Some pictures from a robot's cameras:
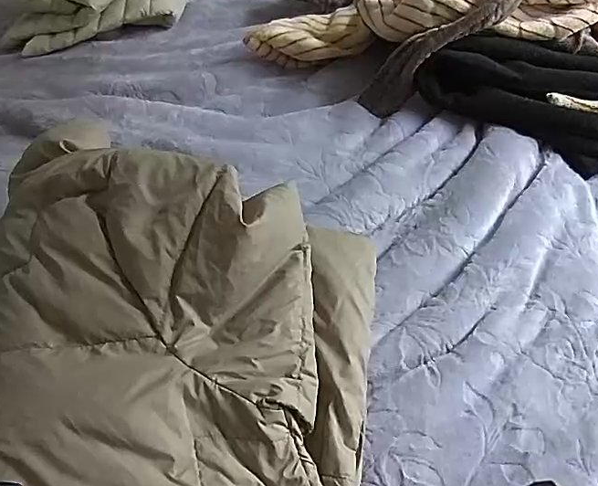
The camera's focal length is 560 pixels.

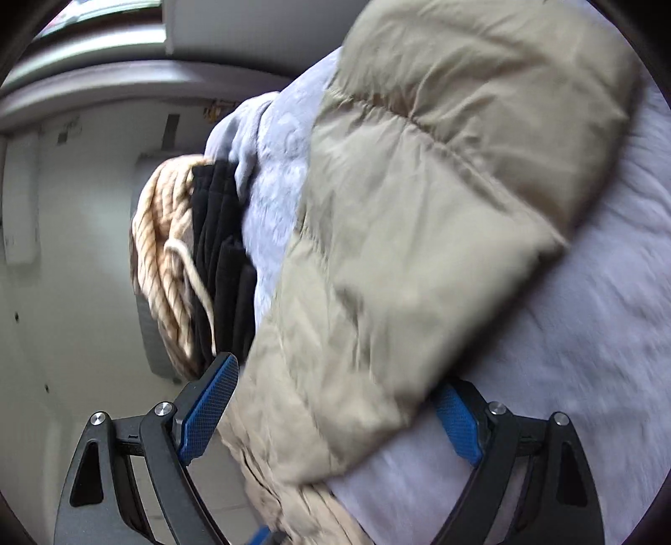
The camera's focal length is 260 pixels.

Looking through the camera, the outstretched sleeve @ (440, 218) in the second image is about 70 mm away.
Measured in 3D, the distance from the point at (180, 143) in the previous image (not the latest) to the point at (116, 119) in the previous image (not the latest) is 99 mm.
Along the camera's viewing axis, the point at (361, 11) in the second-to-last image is 671 mm out.
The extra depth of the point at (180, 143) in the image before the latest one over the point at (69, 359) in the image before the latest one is 284 mm.
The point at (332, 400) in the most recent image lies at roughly 138 mm from the camera.
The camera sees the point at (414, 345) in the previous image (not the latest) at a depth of 417 mm.
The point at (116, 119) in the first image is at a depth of 621 mm.
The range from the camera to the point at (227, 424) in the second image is 402 mm.
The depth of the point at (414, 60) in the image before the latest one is 594 mm.
